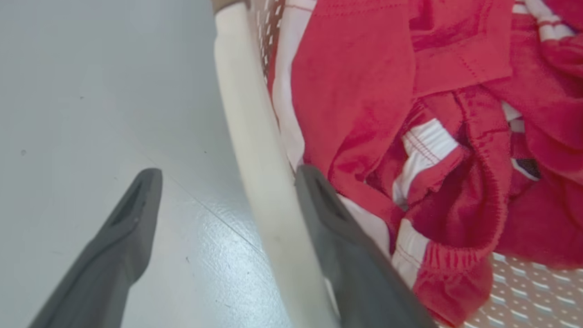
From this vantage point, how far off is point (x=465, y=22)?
roughly 17.6 centimeters
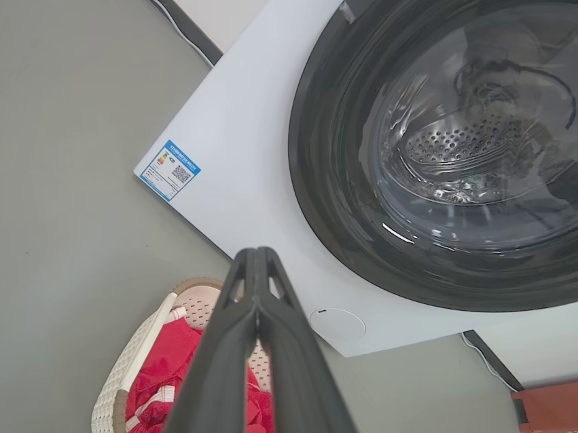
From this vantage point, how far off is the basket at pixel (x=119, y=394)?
roughly 28.0 centimeters
